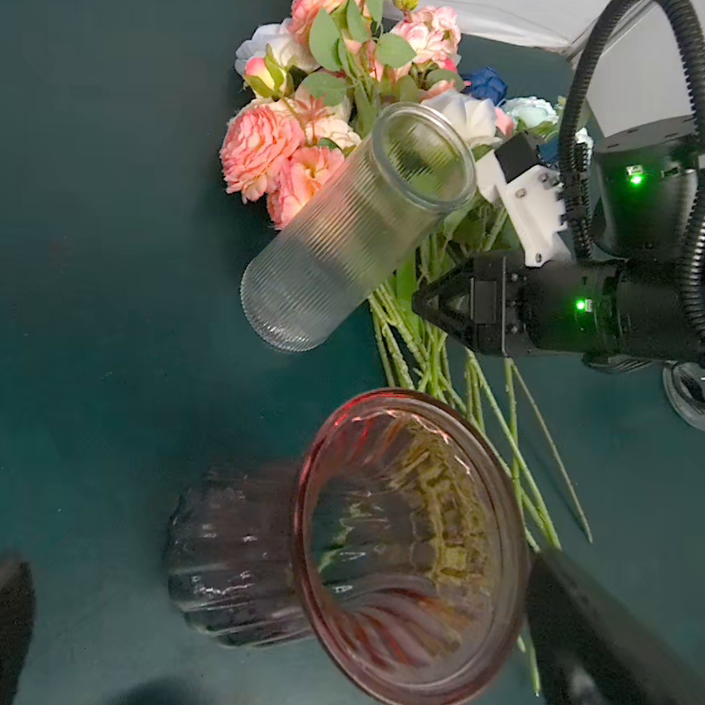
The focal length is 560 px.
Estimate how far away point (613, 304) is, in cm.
29.7
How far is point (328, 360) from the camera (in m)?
0.459
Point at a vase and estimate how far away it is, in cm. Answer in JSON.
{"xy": [362, 546], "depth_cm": 22.9}
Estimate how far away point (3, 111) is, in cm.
43.9
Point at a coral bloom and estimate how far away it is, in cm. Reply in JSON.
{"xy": [262, 132], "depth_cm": 43.1}
